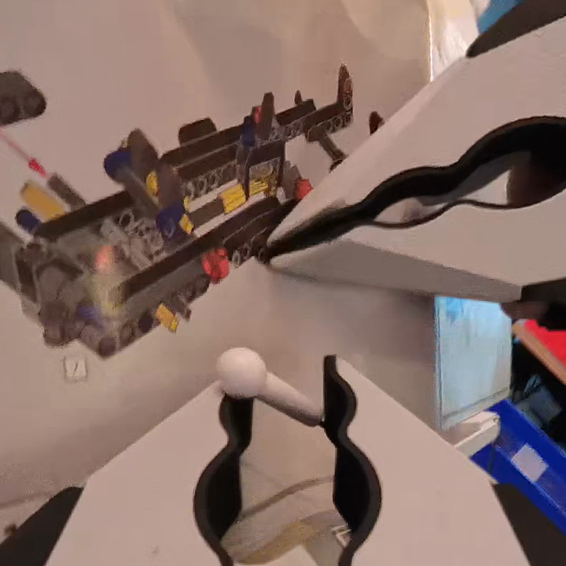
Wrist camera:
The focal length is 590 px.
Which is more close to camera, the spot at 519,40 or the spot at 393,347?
The spot at 519,40 is closer.

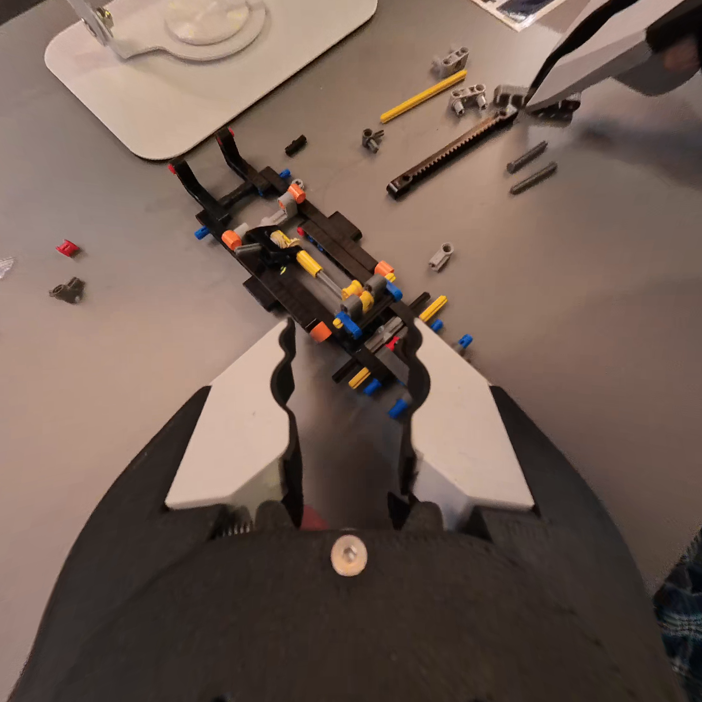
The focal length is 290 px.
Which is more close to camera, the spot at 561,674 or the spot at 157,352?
The spot at 561,674 is closer.

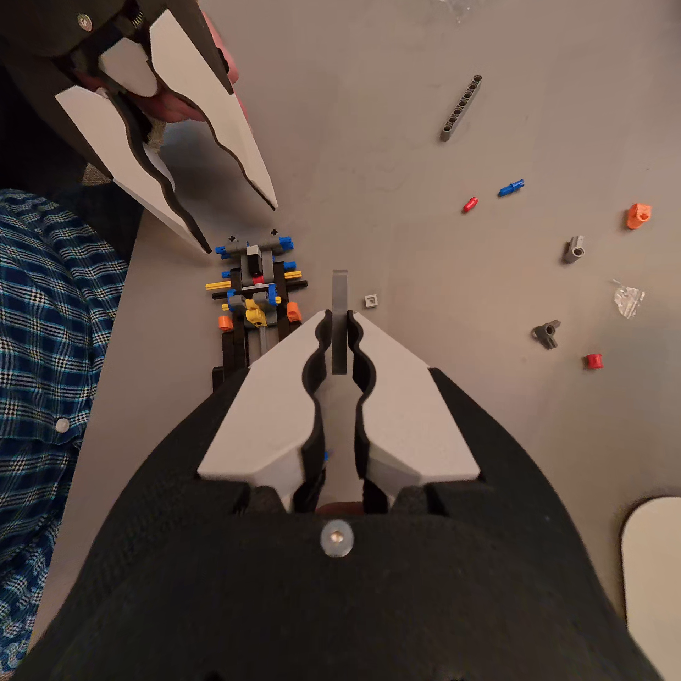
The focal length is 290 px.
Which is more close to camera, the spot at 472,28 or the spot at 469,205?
The spot at 469,205 is closer.

